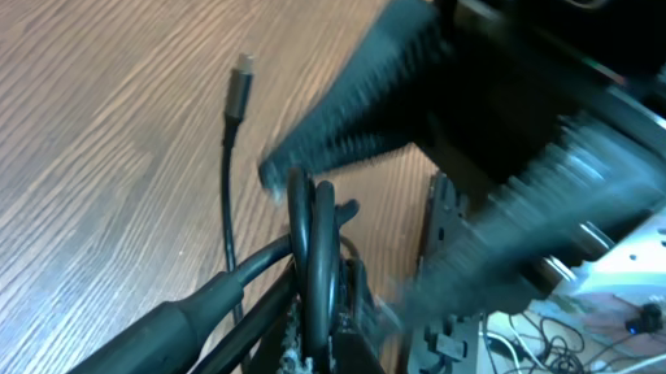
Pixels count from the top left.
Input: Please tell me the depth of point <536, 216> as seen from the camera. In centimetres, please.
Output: Close to 10.6 centimetres.
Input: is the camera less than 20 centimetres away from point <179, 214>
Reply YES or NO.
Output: NO.
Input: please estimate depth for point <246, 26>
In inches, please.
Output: Depth: 21.5 inches.
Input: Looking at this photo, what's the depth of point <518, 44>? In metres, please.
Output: The depth is 0.129 metres.
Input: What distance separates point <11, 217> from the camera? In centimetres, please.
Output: It's 34.0 centimetres away.
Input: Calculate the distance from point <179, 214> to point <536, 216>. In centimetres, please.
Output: I get 34.8 centimetres.
